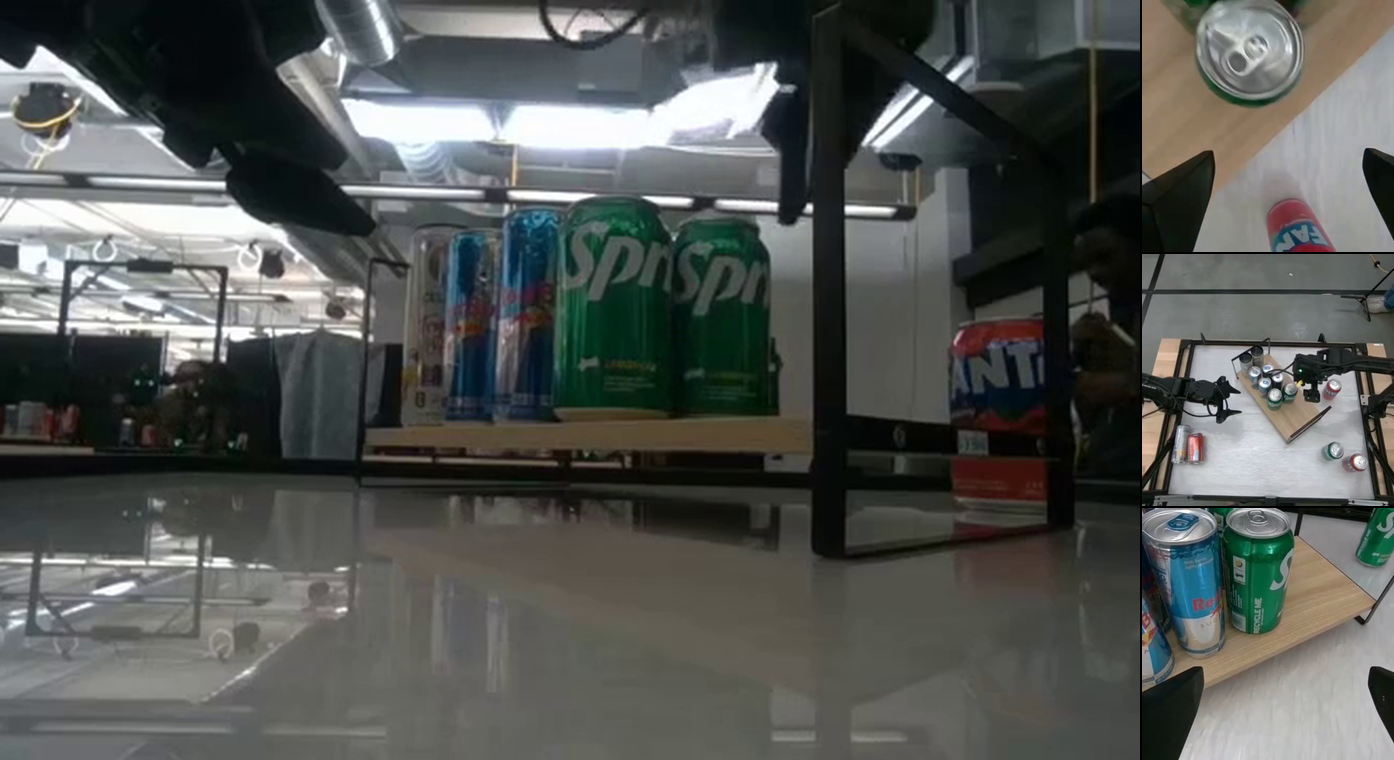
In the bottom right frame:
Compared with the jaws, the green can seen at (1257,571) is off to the left.
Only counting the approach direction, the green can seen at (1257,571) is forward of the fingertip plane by 10 cm.
